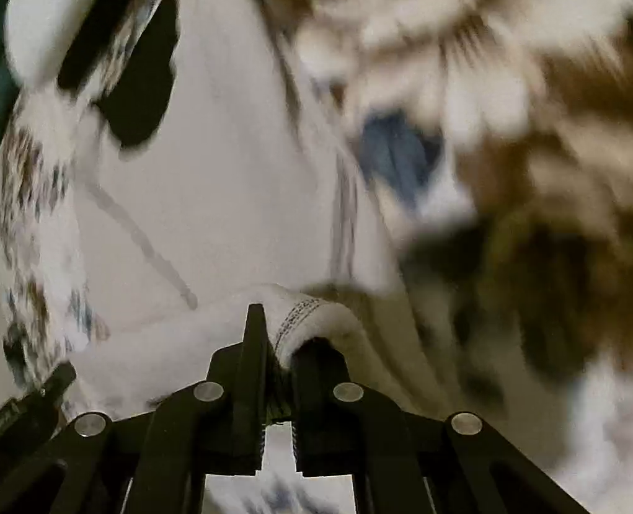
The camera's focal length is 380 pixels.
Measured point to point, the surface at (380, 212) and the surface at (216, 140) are 13.7 cm apart.
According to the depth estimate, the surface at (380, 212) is 18.7 cm from the camera.
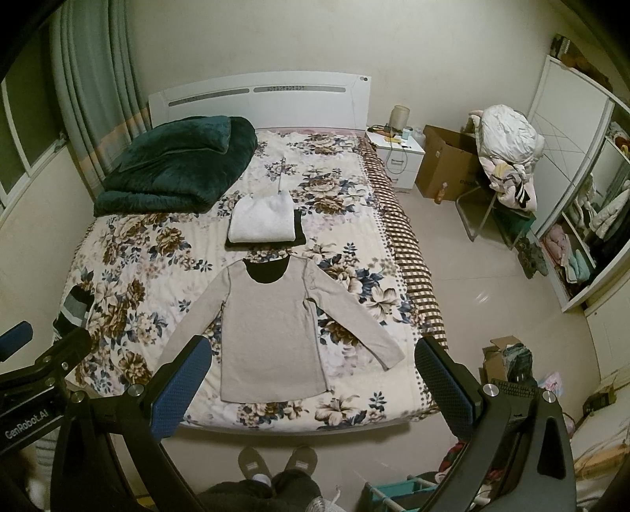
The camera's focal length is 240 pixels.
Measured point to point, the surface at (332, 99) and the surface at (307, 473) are 222.6 cm apart.
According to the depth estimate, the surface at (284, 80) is 134.1 cm from the camera.
